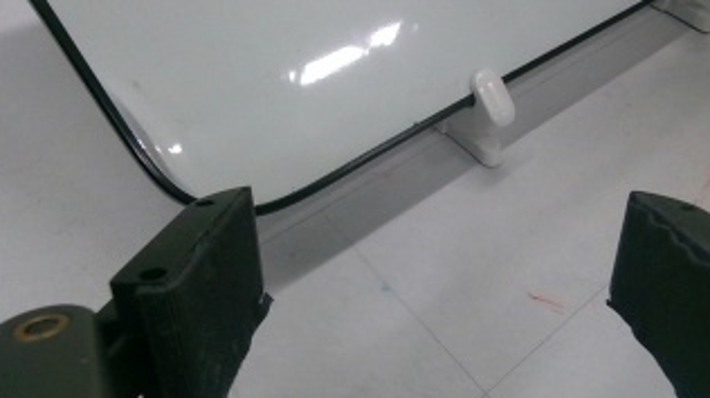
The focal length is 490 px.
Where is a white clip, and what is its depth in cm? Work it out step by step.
Location: (472, 124)
Opposite edges: (468, 149), (507, 88)
Span in pixels = √((507 − 468)² + (149 − 88)²) = 72 px
Actual span ≈ 3.0 cm
Distance from the camera = focal length × actual span / span in pixels = 490 × 3.0 / 72 = 20.4 cm
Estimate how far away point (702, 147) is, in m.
0.225
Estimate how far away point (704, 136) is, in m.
0.229
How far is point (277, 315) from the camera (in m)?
0.166
